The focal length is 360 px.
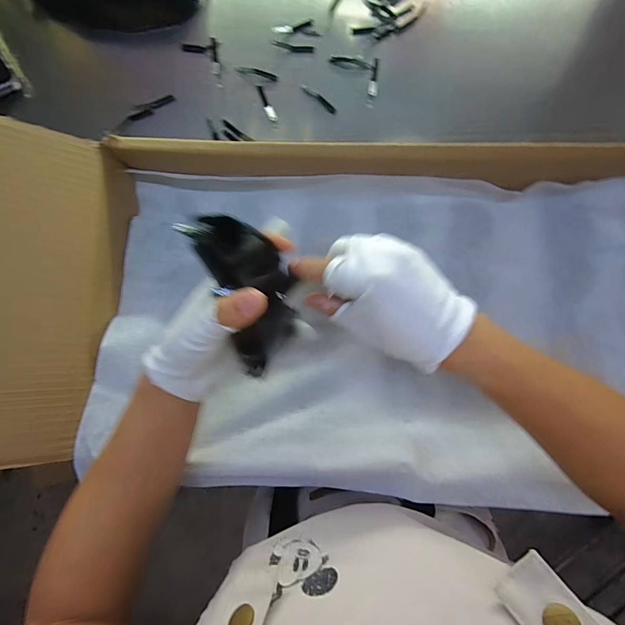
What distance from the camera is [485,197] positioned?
0.438 m

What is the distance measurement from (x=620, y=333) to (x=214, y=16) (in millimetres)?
602

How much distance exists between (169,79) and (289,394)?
40.4 cm

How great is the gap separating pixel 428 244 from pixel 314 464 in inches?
10.53

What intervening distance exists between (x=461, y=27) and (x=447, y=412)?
0.453m

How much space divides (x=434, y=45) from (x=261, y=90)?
0.213 meters

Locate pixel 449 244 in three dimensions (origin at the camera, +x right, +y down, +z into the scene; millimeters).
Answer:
(157, -78, 415)

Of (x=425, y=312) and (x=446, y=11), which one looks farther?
(x=446, y=11)

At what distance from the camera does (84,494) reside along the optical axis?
26.9 cm

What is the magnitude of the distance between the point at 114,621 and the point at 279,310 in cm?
25.7

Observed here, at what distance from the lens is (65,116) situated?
62.1cm

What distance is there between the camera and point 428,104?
0.440 meters

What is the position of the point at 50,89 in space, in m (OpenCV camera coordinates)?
(-0.437, -0.372, 0.607)

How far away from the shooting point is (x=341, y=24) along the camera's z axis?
17.22 inches

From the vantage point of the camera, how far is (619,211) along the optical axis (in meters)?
0.404

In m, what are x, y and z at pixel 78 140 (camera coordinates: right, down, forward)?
(-0.235, -0.173, 0.366)

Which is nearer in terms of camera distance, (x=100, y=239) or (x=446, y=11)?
(x=100, y=239)

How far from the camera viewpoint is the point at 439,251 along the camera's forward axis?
0.413 m

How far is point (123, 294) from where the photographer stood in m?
0.408

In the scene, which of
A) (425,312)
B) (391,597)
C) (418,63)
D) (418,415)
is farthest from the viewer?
(418,63)

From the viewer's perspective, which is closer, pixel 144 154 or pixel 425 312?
pixel 425 312

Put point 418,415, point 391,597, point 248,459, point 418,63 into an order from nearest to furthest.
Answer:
1. point 391,597
2. point 248,459
3. point 418,415
4. point 418,63

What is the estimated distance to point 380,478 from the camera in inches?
13.60
